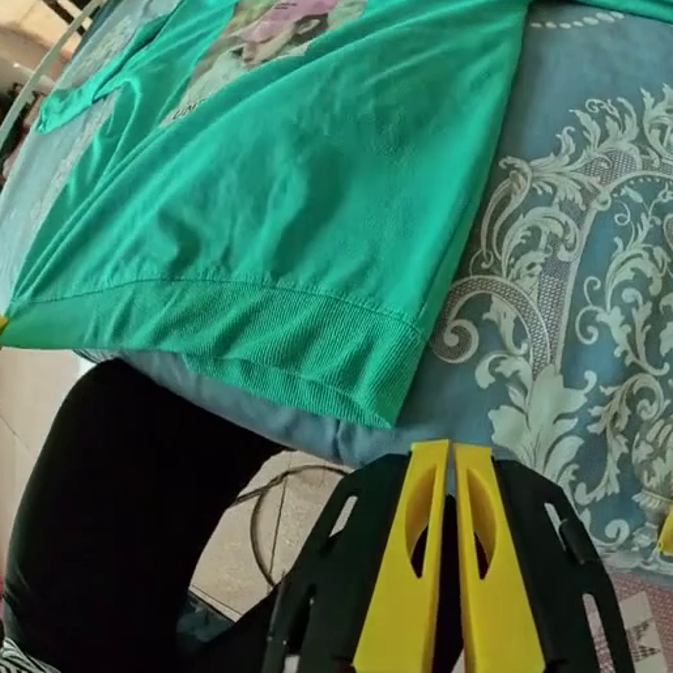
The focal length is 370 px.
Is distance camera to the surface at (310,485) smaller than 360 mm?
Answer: No
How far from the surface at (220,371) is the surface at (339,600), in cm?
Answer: 26.8 cm
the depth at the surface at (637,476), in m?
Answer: 0.173 m
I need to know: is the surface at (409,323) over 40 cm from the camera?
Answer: No
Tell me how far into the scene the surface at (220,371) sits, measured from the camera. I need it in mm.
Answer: 310 mm
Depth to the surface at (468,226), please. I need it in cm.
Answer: 25.6 cm
